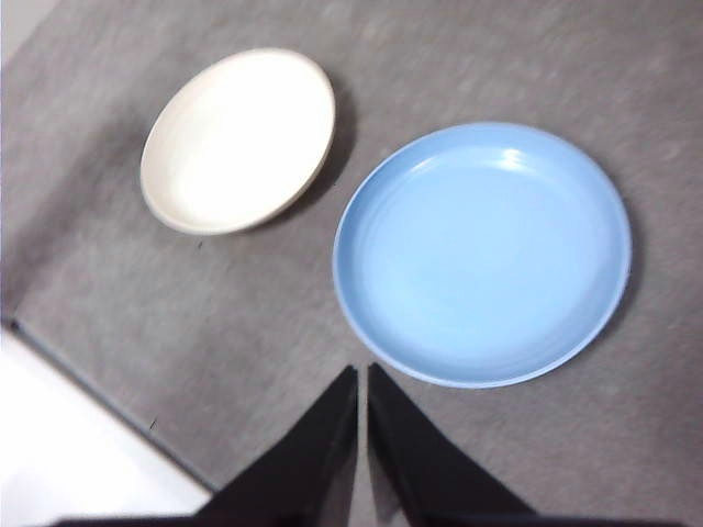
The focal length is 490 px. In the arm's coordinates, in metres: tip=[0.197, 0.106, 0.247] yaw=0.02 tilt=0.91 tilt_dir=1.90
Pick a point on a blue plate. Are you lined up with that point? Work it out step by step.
Blue plate: at (484, 251)
Where the gripper would land if lowered vertically: (486, 468)
Offset right in the image ≈ 0.016 m
Offset up in the image ≈ 0.144 m
Image right, in the arm's axes = (cos(yaw), sin(yaw)) = (cos(0.02), sin(0.02)) = (1.000, 0.020)
Image up, in the arm's axes = (-sin(yaw), cos(yaw)) = (-0.020, 1.000)
Move = offset right × image right + offset up × image up = 0.016 × (1.000, 0.020) + 0.144 × (-0.020, 1.000) = (0.013, 0.144) m
New position = tip + move = (0.197, 0.106) + (0.013, 0.144) = (0.210, 0.250) m
Length of the move = √(0.013² + 0.144²) = 0.145 m
Lined up (within 0.02 m)? 0.145 ≥ 0.02, so no
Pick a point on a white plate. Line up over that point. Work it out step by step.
White plate: at (237, 145)
Where the gripper would land if lowered vertically: (486, 468)
Offset right in the image ≈ -0.203 m
Offset up in the image ≈ 0.292 m
Image right, in the arm's axes = (cos(yaw), sin(yaw)) = (cos(0.02), sin(0.02)) = (1.000, 0.020)
Image up, in the arm's axes = (-sin(yaw), cos(yaw)) = (-0.020, 1.000)
Move = offset right × image right + offset up × image up = -0.203 × (1.000, 0.020) + 0.292 × (-0.020, 1.000) = (-0.209, 0.288) m
New position = tip + move = (0.197, 0.106) + (-0.209, 0.288) = (-0.012, 0.394) m
Length of the move = √((-0.209)² + 0.288²) = 0.356 m
Already lined up (within 0.02 m)? 0.356 ≥ 0.02, so no
